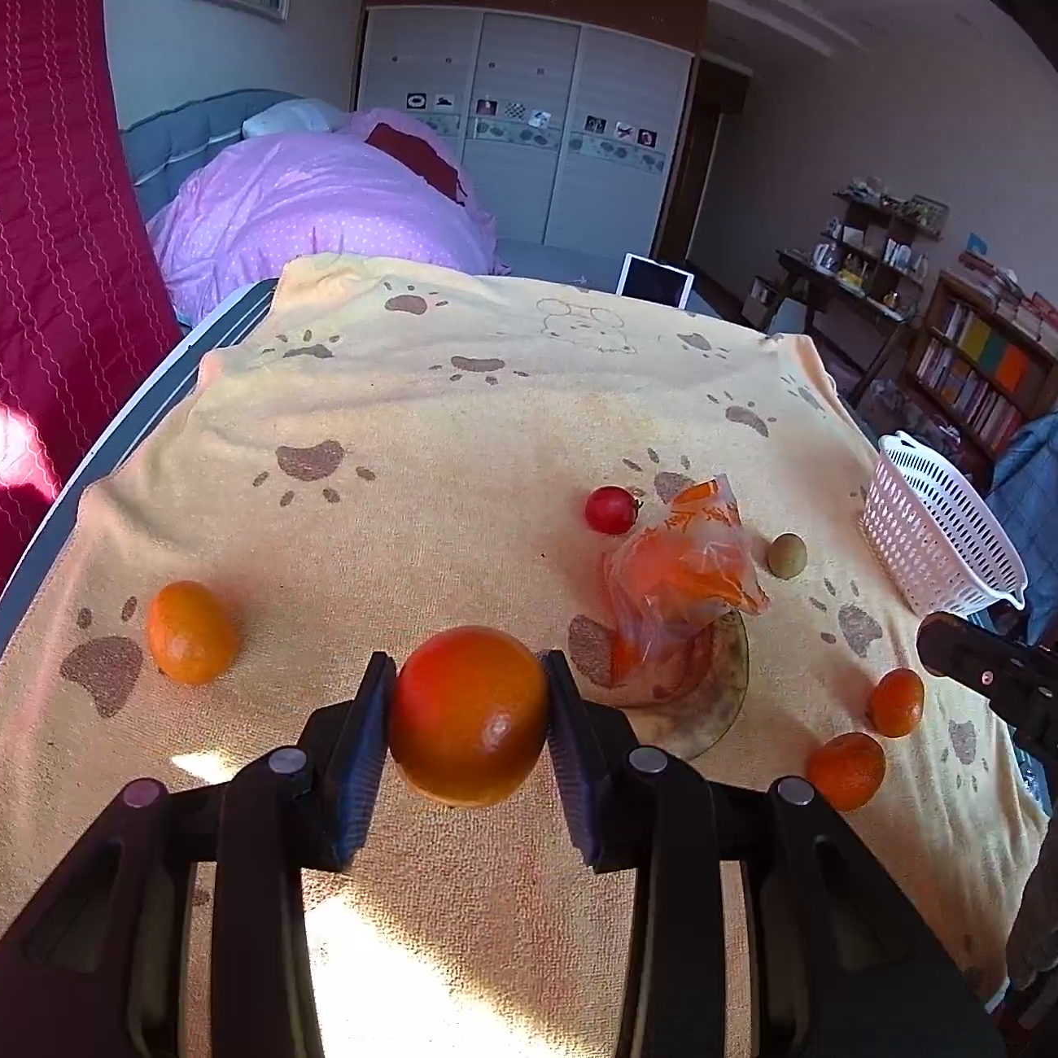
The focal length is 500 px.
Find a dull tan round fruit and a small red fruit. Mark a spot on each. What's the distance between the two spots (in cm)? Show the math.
Dull tan round fruit: pixel (786, 556), depth ≈ 26.5 cm
Small red fruit: pixel (609, 509), depth ≈ 26.7 cm
Offset in the image plane ≈ 12.2 cm
Depth offset = 26.7 - 26.5 = 0.2 cm
Total distance = sqrt(offset in the image plane^2 + depth offset^2) = sqrt(12.2^2 + 0.2^2) = 12.2 cm
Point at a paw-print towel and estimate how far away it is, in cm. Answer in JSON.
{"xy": [374, 475], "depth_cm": 28.9}
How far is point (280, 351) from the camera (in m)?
0.369
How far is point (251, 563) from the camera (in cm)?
23.4
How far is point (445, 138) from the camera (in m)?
2.794
